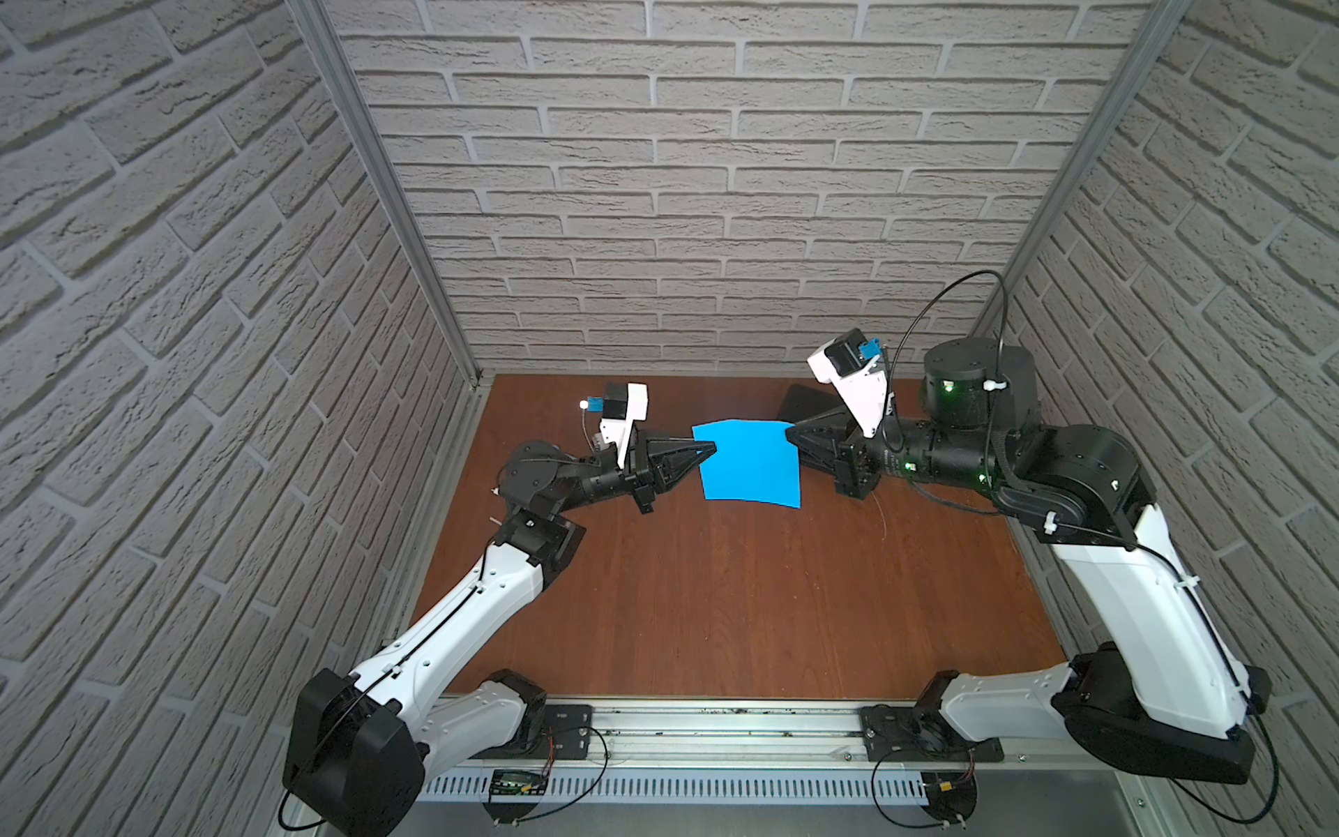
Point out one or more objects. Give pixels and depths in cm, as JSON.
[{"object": "aluminium front rail", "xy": [630, 734], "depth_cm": 77.1}, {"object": "left small circuit board", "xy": [519, 782], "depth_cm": 73.8}, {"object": "right small connector board", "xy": [950, 794], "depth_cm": 72.0}]
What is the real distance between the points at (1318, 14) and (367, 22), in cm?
115.6
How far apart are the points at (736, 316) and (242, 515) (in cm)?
91.3
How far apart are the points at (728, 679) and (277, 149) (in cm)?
99.1
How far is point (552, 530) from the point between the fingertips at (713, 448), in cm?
20.6
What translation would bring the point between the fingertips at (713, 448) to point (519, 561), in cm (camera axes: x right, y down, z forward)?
-20.7, 11.7, -5.4
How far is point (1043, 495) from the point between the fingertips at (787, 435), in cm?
24.5
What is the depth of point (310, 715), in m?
0.398
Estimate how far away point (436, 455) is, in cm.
112.0
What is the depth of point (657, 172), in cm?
89.4
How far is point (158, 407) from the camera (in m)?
0.516
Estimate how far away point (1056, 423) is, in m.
0.918
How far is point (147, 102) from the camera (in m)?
0.498
